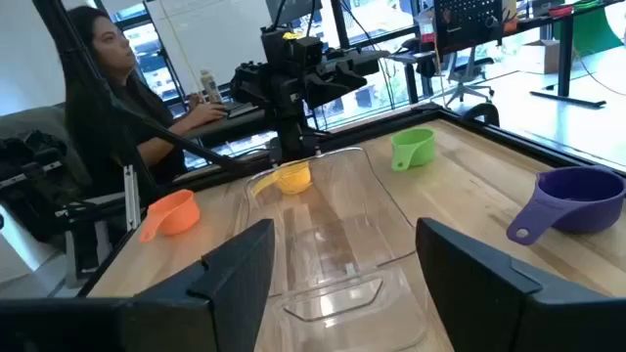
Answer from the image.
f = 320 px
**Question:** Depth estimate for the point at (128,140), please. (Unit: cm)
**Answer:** 70.2 cm

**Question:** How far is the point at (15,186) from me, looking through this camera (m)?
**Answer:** 0.752 m

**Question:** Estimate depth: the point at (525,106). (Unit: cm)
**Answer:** 310.7 cm

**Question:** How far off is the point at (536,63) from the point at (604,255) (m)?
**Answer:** 4.159 m

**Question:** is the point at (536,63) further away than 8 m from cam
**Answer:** no

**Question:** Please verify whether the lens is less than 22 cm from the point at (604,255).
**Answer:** no

